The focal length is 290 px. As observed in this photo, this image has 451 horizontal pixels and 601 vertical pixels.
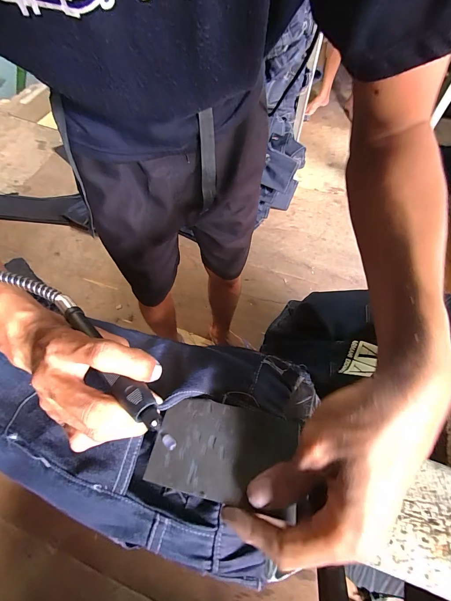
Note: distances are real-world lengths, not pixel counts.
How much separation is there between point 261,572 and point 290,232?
1.49m

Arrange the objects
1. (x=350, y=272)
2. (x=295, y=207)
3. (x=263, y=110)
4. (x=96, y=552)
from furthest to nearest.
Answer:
(x=295, y=207)
(x=350, y=272)
(x=96, y=552)
(x=263, y=110)

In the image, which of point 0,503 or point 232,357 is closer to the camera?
point 232,357

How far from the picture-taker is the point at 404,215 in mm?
227

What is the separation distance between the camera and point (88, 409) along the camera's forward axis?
0.597 ft

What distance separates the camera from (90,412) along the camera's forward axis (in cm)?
18.2

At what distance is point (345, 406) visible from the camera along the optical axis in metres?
0.18

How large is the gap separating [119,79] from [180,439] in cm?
30.7

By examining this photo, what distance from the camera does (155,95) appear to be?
289 mm

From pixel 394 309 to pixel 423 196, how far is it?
10.3 centimetres

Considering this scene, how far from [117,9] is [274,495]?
1.118ft

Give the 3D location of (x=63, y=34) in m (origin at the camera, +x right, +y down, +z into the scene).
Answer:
(-0.113, -0.186, 0.205)

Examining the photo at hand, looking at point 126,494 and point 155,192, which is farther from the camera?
point 155,192

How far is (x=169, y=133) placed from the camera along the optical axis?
43.2 cm

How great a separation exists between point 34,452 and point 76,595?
107.9cm

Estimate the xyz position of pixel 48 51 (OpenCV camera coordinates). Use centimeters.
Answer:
(-13.3, -18.6, 21.9)

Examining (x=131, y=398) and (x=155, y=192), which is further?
(x=155, y=192)

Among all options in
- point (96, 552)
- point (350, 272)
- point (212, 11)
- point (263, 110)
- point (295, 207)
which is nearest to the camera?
point (212, 11)

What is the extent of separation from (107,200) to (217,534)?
50.2 cm

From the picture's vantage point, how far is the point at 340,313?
27.86 inches

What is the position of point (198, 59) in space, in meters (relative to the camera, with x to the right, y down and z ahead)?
(-0.023, -0.206, 0.250)

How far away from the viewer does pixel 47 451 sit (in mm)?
245

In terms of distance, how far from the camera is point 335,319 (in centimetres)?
71.0
